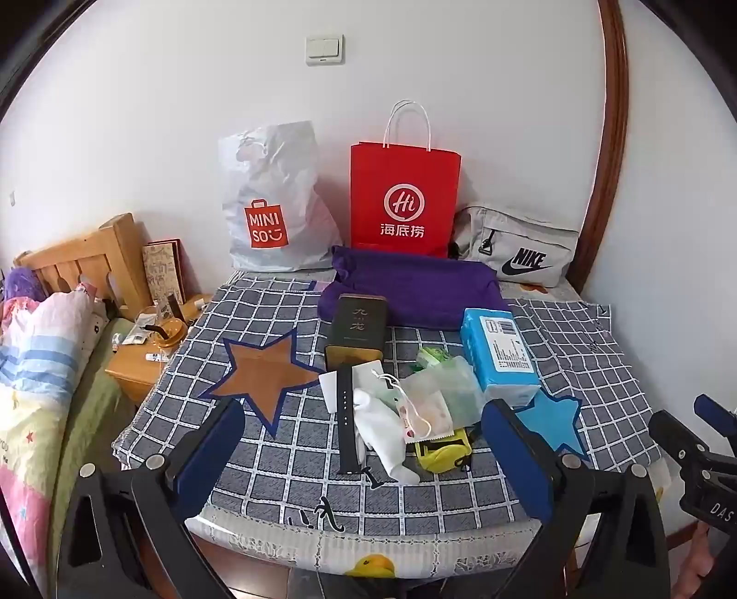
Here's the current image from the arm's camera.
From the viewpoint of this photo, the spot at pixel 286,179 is 46 cm away.
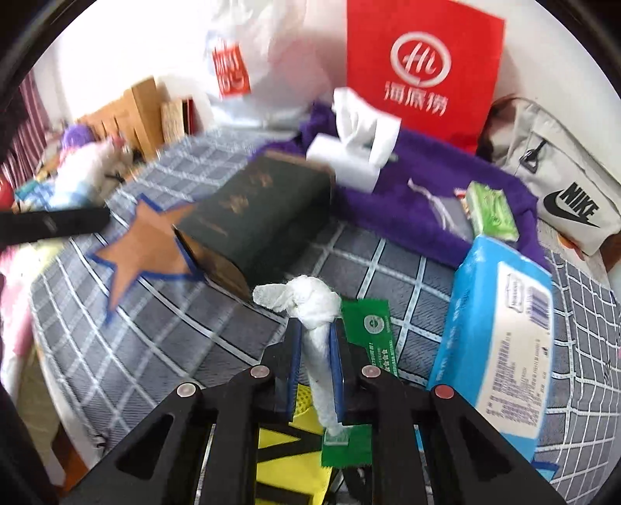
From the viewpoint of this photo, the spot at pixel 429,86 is 24 cm away.
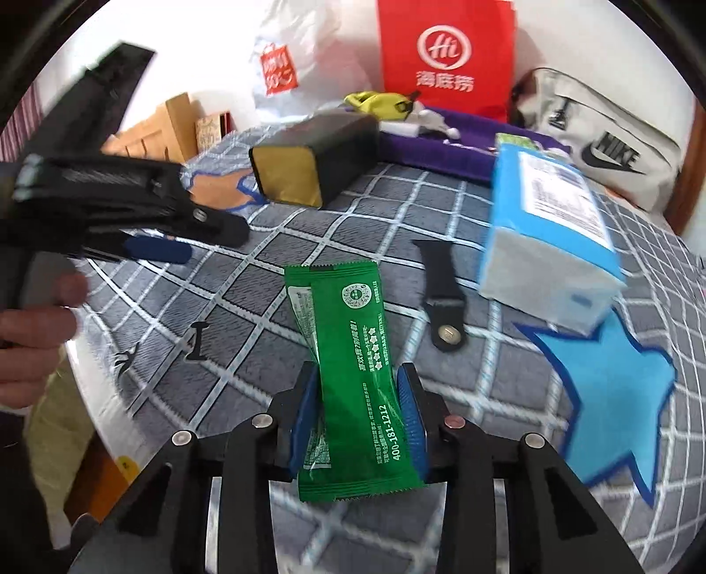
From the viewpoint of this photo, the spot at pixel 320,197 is 22 cm away.
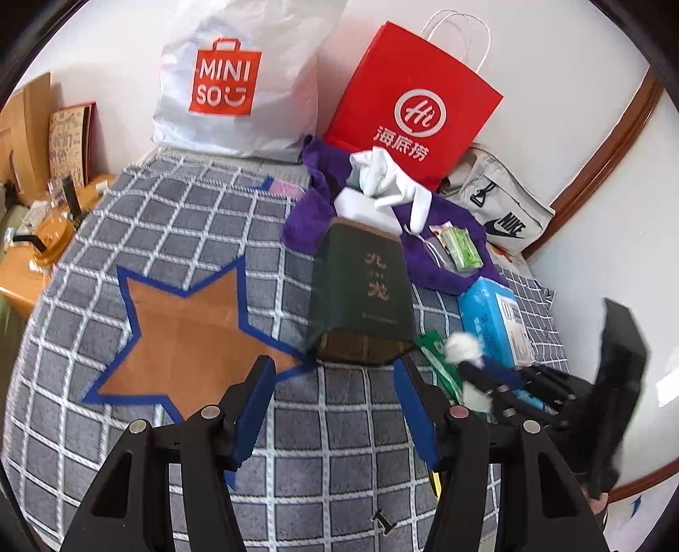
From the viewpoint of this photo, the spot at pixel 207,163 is 29 cm away.
